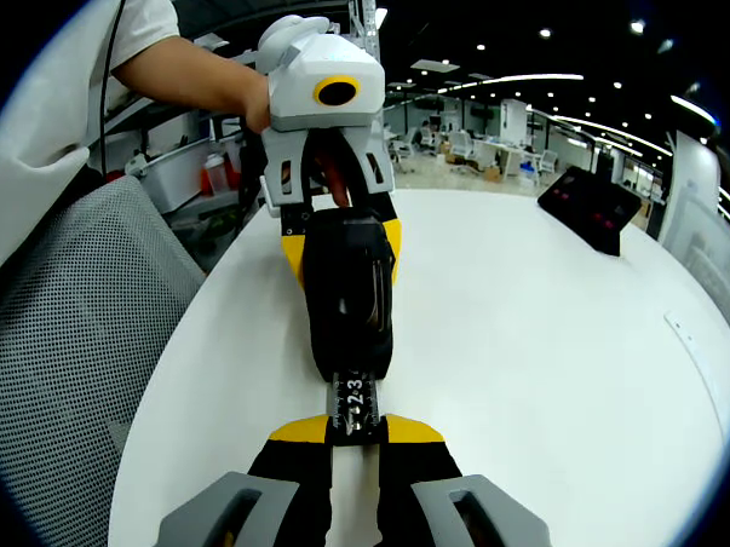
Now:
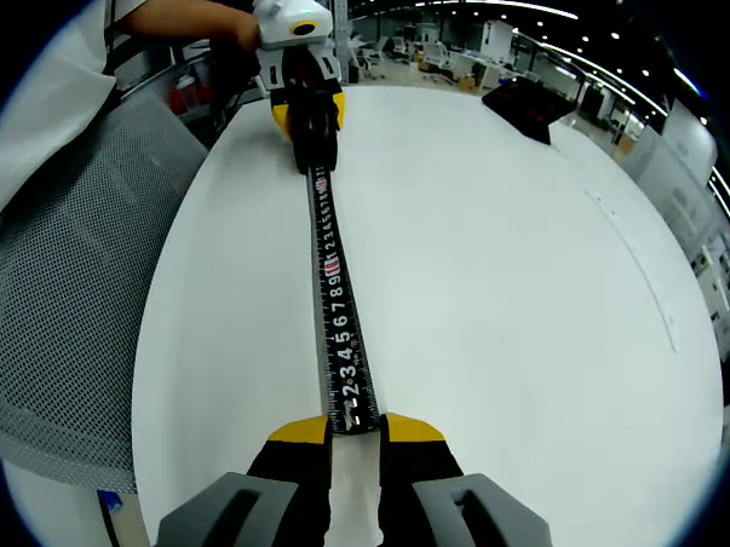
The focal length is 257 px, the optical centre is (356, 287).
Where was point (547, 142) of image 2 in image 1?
[617, 253]
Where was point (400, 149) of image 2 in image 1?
[479, 318]
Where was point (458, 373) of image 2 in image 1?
out of view
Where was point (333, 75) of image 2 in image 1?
[383, 186]
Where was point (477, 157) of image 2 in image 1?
[574, 316]
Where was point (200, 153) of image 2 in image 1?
[192, 272]
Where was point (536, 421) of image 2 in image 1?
out of view
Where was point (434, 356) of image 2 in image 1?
out of view
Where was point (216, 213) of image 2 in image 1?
[188, 422]
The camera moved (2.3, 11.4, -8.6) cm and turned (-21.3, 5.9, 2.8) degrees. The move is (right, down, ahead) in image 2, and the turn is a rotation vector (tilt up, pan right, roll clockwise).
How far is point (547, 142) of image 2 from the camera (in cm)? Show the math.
Match in image 1: (617, 253)
Lens distortion: too large to triangulate
Depth ≈ 33.9 cm
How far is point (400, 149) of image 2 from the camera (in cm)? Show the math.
Match in image 1: (479, 318)
Lens distortion: too large to triangulate
Depth ≈ 26.7 cm
